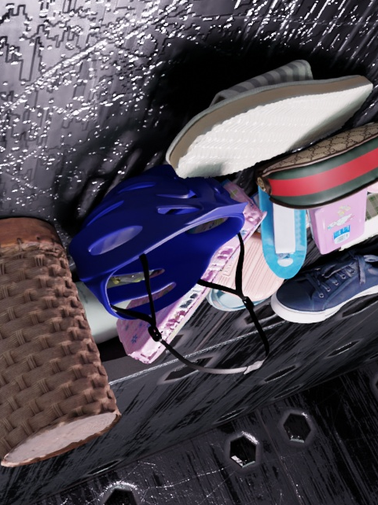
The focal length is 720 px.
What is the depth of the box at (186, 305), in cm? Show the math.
Edge pixels: (252, 200), (129, 356)
Real size across the line of sight ≈ 23.4 cm
Size in the image = sqrt((252 - 129)^2 + (356 - 200)^2) = 199 px
Distance = focal length * real size / size in the image = 720 * 23.4 / 199 = 84.7 cm
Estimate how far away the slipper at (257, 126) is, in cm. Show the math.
Edge pixels: (166, 160), (366, 78)
Real size across the line of sight ≈ 20.9 cm
Size in the image = sqrt((366 - 166)^2 + (160 - 78)^2) = 216 px
Distance = focal length * real size / size in the image = 720 * 20.9 / 216 = 69.7 cm
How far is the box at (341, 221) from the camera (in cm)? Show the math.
Edge pixels: (311, 232), (366, 212)
Real size across the line of sight ≈ 7.7 cm
Size in the image = sqrt((366 - 311)^2 + (232 - 212)^2) = 59 px
Distance = focal length * real size / size in the image = 720 * 7.7 / 59 = 94.0 cm
